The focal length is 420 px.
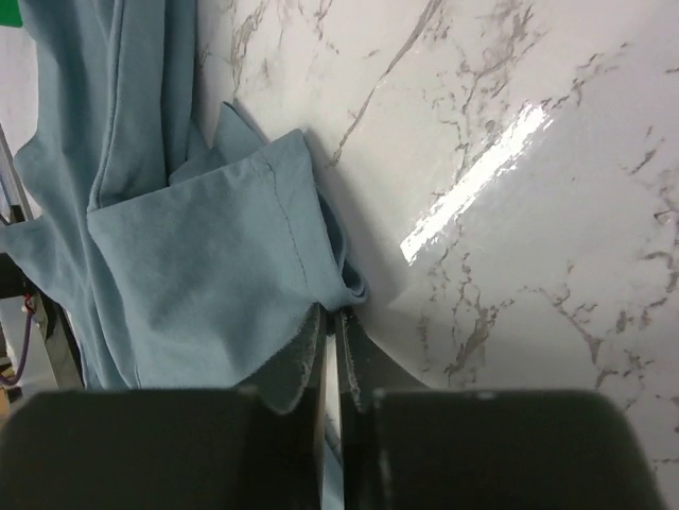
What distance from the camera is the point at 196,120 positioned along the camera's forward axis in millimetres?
205

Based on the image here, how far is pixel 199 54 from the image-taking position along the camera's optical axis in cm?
19.5

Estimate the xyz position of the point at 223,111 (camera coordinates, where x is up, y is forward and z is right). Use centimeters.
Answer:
(6.5, 18.4, -5.1)

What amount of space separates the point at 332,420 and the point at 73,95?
22.6 cm

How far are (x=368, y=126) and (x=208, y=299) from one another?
0.303ft

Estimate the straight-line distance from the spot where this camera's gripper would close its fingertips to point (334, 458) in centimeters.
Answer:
6.0

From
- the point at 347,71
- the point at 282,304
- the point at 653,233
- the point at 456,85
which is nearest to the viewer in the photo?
the point at 653,233

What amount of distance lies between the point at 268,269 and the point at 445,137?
82 millimetres

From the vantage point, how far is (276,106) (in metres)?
0.162

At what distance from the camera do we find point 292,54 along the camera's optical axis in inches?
5.99

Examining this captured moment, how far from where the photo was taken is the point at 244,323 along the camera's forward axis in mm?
165

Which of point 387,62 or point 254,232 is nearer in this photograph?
point 387,62

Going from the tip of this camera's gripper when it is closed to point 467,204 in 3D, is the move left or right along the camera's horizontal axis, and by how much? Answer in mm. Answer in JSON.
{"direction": "right", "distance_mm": 37}

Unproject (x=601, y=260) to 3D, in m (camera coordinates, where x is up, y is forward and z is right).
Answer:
(-0.001, 0.093, 0.060)

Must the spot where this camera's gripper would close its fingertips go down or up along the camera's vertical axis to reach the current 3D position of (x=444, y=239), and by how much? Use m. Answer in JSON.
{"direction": "up", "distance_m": 0.025}

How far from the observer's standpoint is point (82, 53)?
23.4 cm

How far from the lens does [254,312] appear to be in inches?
6.47

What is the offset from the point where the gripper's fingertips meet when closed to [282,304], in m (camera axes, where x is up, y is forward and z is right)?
(0.002, 0.010, -0.019)

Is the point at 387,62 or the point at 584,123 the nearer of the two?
the point at 584,123

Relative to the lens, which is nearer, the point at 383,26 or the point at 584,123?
the point at 584,123

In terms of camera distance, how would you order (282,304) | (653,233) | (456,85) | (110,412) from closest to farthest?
(110,412) → (653,233) → (456,85) → (282,304)

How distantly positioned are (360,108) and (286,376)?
8.9 centimetres

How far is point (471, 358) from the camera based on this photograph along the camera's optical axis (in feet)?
0.392

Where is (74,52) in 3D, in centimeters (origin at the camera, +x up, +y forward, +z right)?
(11.6, 23.4, -15.0)

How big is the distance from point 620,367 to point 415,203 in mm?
66

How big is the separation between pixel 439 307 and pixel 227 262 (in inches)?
3.43

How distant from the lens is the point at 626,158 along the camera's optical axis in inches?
3.42
